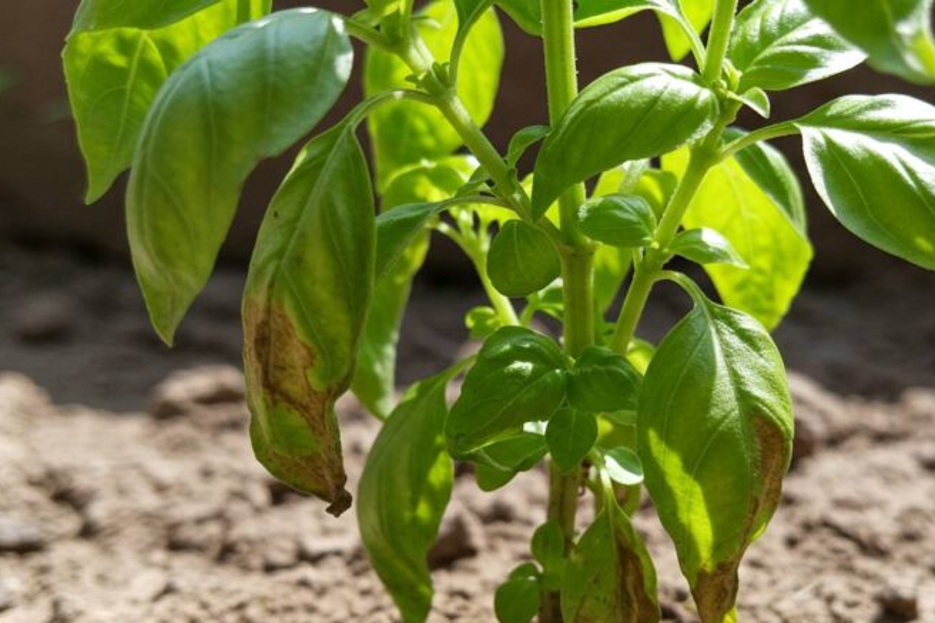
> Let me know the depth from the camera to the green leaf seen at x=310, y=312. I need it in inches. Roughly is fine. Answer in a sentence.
The z-distance from the camera to the green leaf seen at x=310, y=312 is 12 in.
